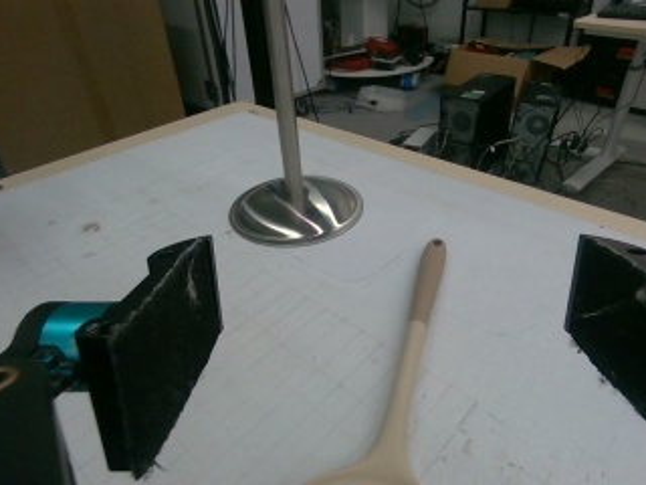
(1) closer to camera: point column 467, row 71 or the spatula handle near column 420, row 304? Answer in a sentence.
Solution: When point column 467, row 71 and the spatula handle near column 420, row 304 are compared by distance to the camera, the closer is the spatula handle near column 420, row 304.
